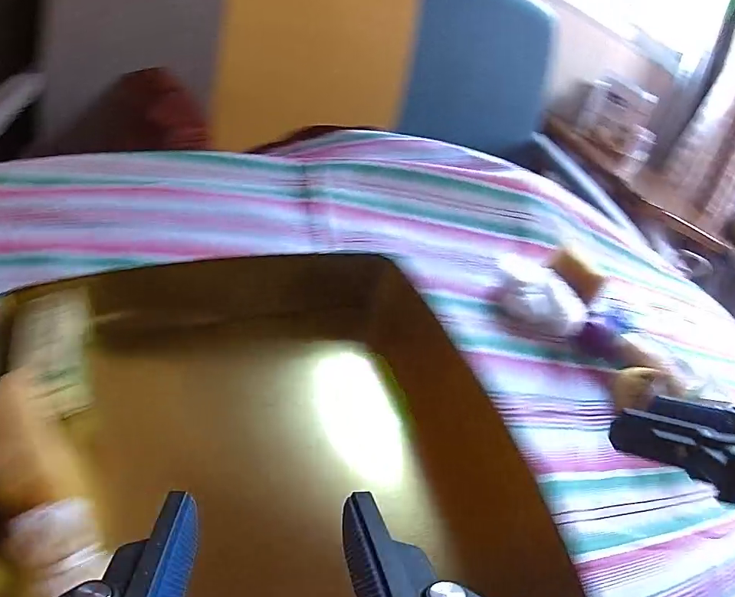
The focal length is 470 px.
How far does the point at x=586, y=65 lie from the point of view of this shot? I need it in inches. Approx. 51.6 inches.
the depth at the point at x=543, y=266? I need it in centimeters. Approx. 53.2 centimeters.
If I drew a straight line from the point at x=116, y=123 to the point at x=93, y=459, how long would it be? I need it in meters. Approx. 0.786 meters.
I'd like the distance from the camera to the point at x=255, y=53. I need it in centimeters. Approx. 84.0 centimeters.
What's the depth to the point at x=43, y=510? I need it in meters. Approx. 0.143 meters.
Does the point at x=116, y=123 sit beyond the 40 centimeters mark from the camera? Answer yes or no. Yes.
